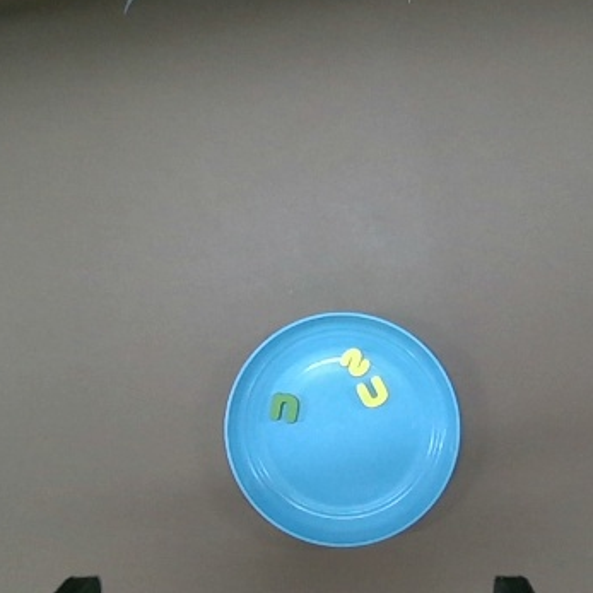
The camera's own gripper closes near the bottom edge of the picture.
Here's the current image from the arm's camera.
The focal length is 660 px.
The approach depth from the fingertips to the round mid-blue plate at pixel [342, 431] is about 406 mm.
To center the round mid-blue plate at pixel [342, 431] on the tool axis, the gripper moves 10 mm to the right and 52 mm down.
